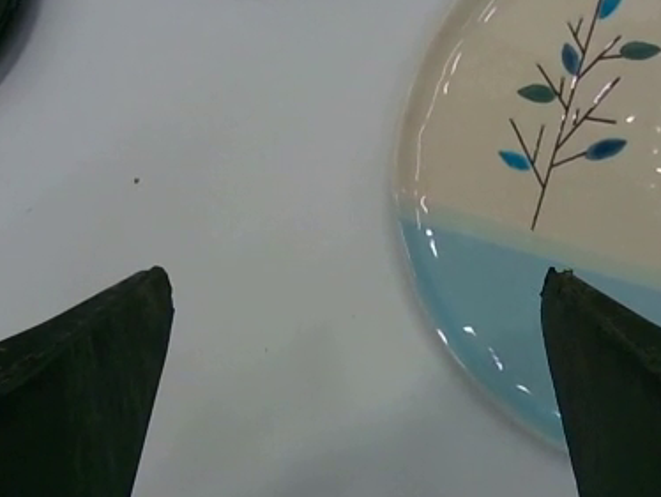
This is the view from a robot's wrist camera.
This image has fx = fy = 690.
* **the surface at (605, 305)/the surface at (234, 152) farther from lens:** the surface at (234, 152)
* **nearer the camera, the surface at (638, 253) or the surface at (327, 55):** the surface at (638, 253)
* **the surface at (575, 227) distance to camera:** 10 inches
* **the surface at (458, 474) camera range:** 10 inches
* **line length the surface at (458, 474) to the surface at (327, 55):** 7 inches
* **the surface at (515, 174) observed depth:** 10 inches
